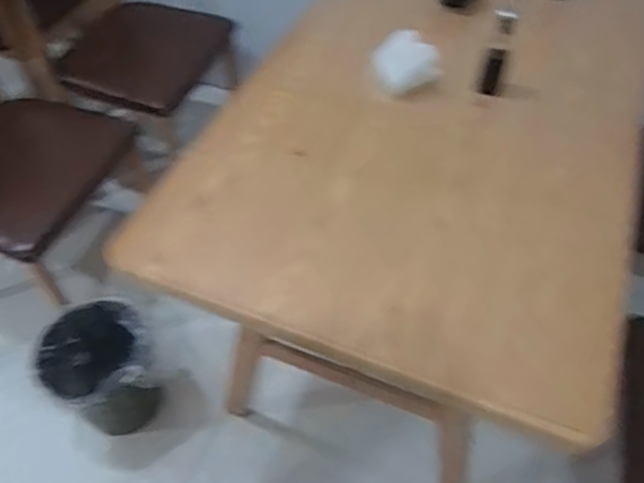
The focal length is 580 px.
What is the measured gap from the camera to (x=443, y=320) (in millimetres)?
762

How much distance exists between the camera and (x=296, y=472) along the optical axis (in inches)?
53.83

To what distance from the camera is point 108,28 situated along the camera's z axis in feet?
5.317

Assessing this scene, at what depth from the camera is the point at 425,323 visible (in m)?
0.763

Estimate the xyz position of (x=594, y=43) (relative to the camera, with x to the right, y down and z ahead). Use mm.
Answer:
(538, -391, 1123)

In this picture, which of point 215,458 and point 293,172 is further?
point 215,458

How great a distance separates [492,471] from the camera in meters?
1.334

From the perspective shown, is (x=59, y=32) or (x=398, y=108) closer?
(x=398, y=108)

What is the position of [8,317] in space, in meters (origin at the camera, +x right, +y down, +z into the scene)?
(-0.813, 0.198, 1.570)

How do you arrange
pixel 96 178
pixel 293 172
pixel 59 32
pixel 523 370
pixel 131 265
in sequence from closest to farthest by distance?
pixel 523 370 < pixel 131 265 < pixel 293 172 < pixel 96 178 < pixel 59 32

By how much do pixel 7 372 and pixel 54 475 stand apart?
274 millimetres

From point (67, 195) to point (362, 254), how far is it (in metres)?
0.755

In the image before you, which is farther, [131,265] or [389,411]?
[389,411]

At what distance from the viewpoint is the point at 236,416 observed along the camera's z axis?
1.426 m

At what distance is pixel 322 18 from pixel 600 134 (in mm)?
566

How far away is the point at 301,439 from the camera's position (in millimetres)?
1399

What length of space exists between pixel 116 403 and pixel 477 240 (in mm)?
990

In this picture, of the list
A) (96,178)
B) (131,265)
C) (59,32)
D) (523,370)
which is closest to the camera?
(523,370)

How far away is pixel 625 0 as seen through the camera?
116.7 centimetres

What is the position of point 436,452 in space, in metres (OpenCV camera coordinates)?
(0.264, 0.487, 1.336)

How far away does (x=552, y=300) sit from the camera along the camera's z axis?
774 mm

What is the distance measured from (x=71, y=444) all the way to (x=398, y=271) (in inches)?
38.31

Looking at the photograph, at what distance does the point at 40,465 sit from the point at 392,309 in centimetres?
100.7
